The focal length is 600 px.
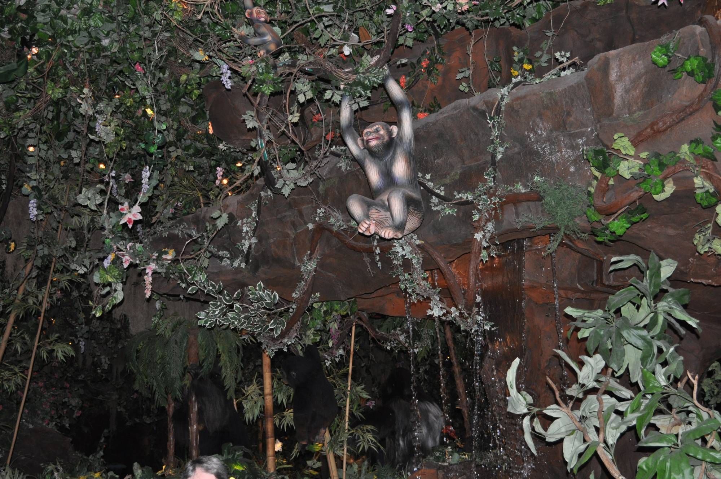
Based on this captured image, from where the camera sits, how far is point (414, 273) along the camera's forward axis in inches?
153

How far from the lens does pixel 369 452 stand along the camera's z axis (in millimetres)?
6988

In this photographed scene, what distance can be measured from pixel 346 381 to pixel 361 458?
1.05 meters

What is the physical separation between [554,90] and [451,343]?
13.0ft

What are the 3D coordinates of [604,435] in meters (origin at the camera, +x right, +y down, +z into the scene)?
(0.75, 0.60, 1.85)

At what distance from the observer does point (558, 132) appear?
3.32 meters

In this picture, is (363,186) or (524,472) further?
(524,472)

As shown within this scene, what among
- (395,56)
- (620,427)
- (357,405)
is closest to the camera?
(620,427)

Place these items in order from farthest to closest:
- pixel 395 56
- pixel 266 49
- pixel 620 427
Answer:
pixel 395 56
pixel 266 49
pixel 620 427

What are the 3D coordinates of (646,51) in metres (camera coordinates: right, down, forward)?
(1.37, -0.90, 2.89)

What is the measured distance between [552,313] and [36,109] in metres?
4.18

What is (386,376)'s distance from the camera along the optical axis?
24.4 ft

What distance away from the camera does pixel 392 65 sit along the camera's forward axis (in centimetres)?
425

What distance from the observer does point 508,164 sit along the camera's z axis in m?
3.53

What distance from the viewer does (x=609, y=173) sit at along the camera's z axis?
3.07m

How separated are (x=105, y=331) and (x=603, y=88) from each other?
561 centimetres

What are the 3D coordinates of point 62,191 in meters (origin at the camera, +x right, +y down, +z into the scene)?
(-2.51, -0.41, 5.09)

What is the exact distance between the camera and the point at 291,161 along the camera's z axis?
15.1 ft

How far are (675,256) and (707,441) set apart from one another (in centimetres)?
197

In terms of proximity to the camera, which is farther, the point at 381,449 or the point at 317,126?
the point at 381,449

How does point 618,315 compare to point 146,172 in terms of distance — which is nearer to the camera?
point 146,172

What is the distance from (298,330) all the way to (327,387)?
66cm

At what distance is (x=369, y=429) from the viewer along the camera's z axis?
6566 mm
